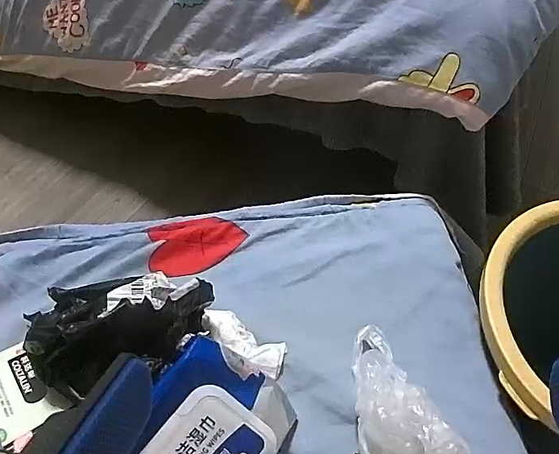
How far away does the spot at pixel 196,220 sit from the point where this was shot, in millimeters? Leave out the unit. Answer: 458
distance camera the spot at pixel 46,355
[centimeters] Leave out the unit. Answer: 29.9
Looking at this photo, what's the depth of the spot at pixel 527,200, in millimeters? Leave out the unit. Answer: 796
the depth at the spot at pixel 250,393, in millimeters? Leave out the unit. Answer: 285
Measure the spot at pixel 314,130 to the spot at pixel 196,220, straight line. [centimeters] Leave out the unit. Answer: 30.3
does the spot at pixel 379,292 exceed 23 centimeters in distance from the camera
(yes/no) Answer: yes
